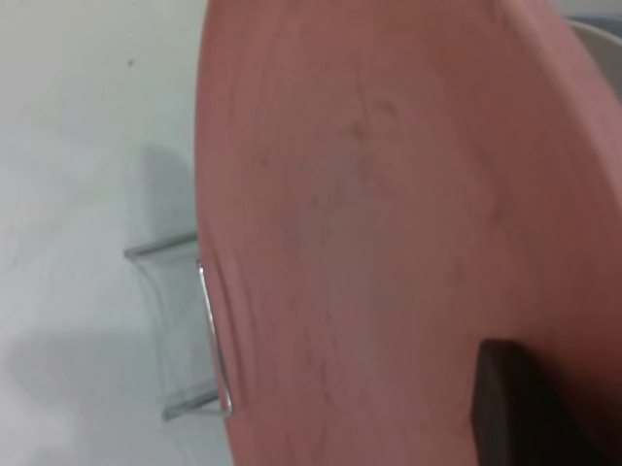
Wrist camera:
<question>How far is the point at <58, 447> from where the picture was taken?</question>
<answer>29.6 centimeters from the camera.</answer>
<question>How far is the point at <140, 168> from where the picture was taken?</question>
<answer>33.4 centimeters from the camera.</answer>
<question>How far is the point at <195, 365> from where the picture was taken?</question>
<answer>33.3 centimeters from the camera.</answer>
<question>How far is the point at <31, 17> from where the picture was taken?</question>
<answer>31.9 centimeters from the camera.</answer>
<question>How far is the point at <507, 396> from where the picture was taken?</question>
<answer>10.1 centimeters from the camera.</answer>
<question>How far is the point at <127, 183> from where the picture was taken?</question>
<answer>33.0 centimeters from the camera.</answer>
